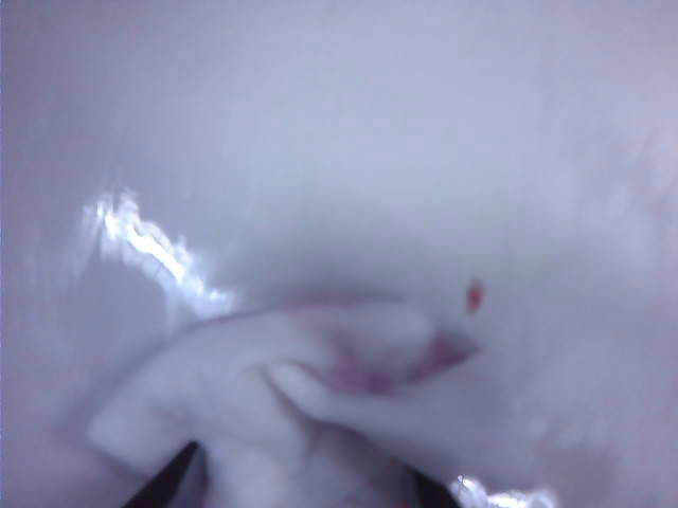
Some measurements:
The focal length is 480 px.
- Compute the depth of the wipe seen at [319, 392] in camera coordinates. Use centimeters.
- It's about 9.5 centimeters away.
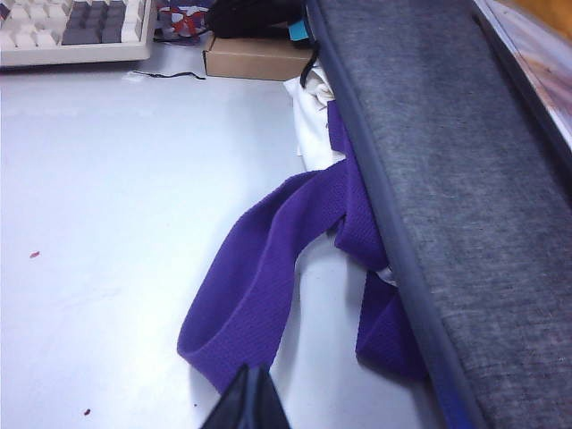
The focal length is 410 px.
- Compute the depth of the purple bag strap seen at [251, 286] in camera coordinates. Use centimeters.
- It's about 20.6 centimeters away.
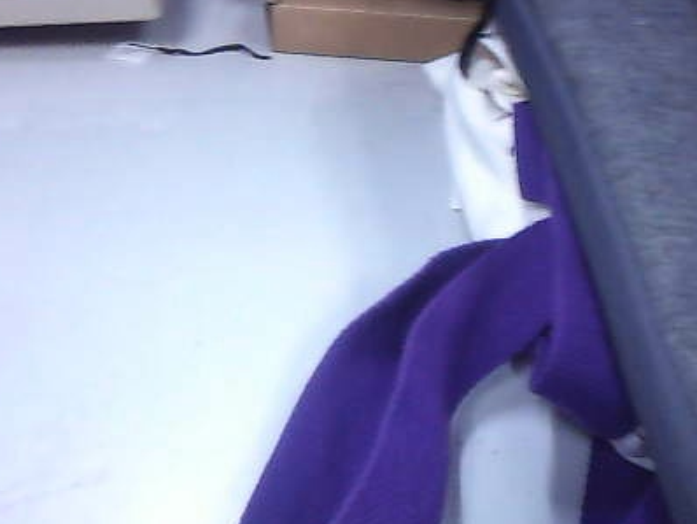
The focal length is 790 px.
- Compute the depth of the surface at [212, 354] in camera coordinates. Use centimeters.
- It's about 29.1 centimeters away.
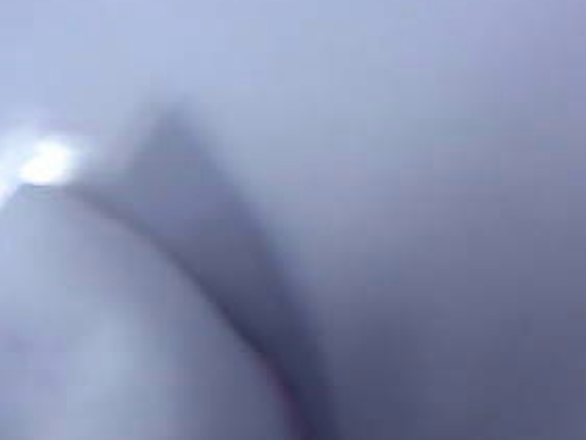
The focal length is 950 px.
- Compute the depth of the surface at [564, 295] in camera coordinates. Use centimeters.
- It's about 10.0 centimeters away.
